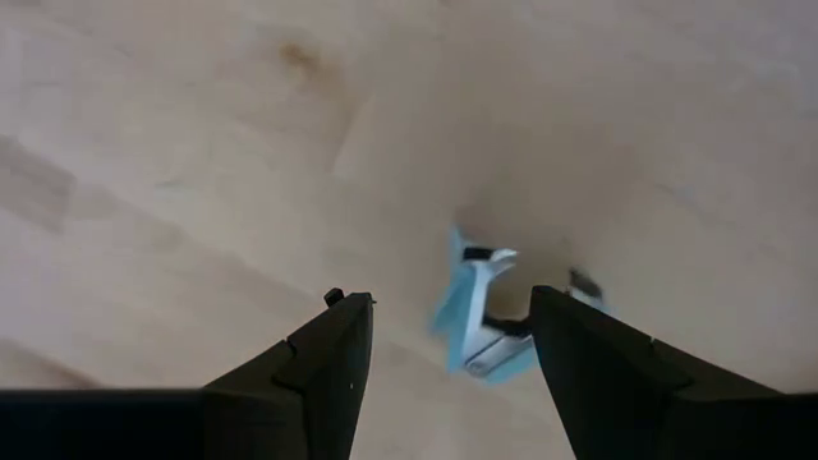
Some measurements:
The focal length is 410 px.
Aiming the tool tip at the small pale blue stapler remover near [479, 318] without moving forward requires 12mm to the right and 17mm down.
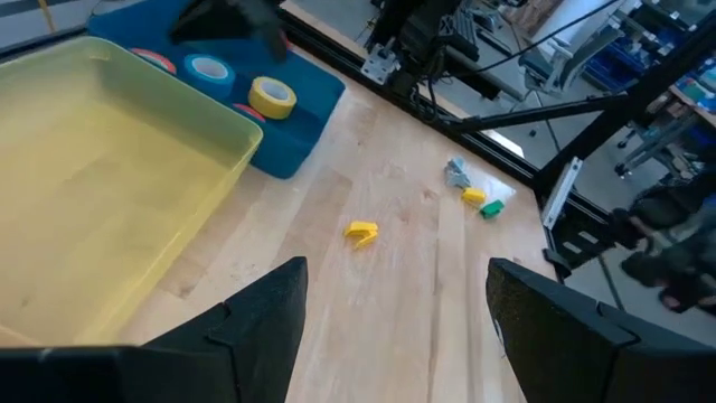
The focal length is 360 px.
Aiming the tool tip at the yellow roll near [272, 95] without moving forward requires 131mm to the left and 28mm up.
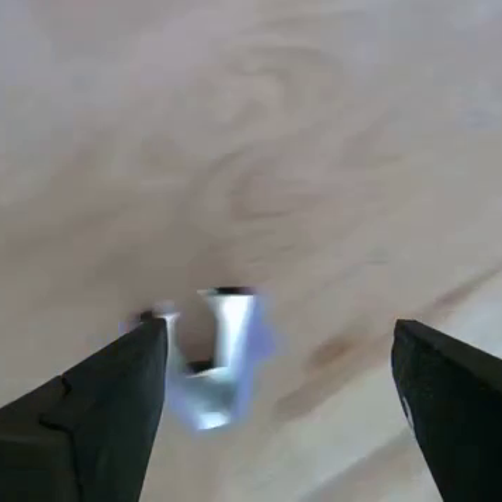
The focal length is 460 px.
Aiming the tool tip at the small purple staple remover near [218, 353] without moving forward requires 16mm to the left and 31mm down.
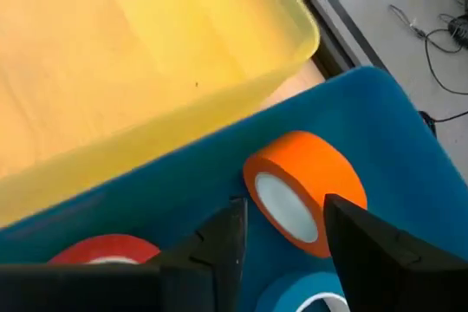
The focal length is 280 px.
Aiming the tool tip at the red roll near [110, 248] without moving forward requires 71mm to the left and 19mm down.
